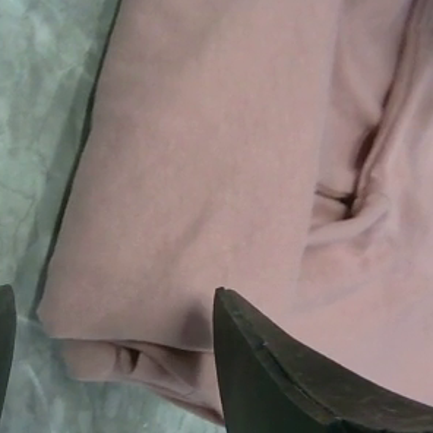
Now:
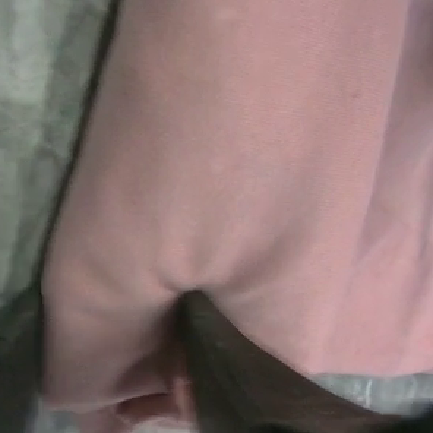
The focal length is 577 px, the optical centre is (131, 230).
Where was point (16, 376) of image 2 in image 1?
on the gripper
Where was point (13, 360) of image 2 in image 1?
on the gripper
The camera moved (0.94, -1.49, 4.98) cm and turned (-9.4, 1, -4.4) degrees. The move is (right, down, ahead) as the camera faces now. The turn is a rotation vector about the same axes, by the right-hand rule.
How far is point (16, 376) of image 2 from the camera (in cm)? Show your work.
Same point in image 1: it moves with the camera, so can't triangulate
Depth ≈ 11.6 cm
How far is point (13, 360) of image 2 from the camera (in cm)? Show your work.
Same point in image 1: it moves with the camera, so can't triangulate
Depth ≈ 11.3 cm
